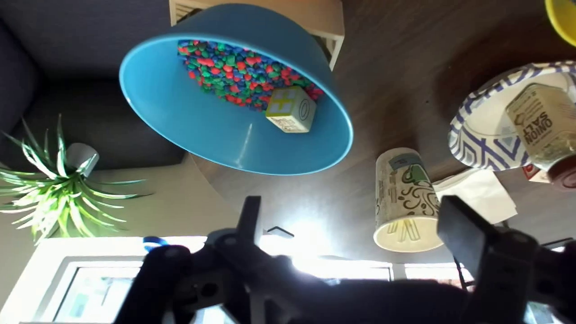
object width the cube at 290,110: 42 millimetres
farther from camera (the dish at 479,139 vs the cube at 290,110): The dish
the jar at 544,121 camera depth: 319 millimetres
